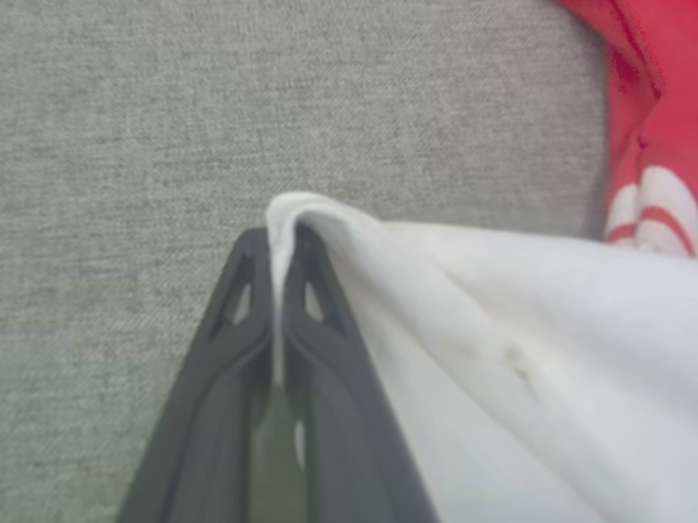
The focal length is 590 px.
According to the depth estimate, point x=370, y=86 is 134 mm from the camera.
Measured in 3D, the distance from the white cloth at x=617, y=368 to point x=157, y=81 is 108 mm.
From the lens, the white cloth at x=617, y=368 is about 102 mm away.
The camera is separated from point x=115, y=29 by 133 mm.
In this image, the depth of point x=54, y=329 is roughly 105 mm.
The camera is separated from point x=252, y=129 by 126 mm.
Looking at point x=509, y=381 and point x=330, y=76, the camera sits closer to point x=509, y=381.
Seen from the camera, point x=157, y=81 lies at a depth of 128 mm.
